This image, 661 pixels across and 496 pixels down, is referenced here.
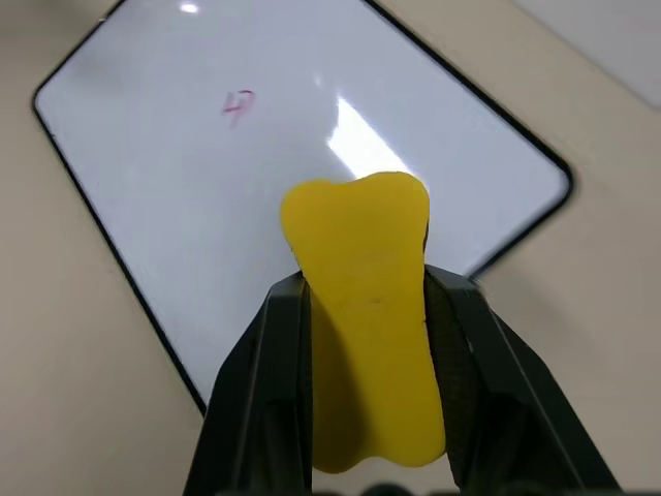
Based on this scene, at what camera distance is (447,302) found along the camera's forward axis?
78 mm

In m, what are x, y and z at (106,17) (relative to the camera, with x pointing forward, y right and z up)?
(0.265, -0.144, 0.152)

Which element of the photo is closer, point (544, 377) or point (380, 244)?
point (544, 377)

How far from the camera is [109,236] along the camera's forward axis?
23.3 centimetres

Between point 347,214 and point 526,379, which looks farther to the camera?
point 347,214

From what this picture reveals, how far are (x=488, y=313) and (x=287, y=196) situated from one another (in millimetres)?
54

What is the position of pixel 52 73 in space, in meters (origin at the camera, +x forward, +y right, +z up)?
(0.275, -0.187, 0.119)

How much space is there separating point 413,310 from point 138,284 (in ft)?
0.587

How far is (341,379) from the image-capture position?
0.087 m

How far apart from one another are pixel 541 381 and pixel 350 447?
0.137ft

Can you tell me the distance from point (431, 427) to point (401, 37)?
0.541 feet

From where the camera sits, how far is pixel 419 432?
0.260ft

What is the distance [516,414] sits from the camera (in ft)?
0.206

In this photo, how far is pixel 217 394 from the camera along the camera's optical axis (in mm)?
64

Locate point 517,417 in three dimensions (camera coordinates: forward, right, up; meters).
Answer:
(0.063, 0.030, -0.026)

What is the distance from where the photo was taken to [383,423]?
0.082 m

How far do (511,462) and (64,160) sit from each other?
286mm

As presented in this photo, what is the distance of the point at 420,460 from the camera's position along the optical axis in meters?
0.078

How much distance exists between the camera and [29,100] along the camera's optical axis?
276mm
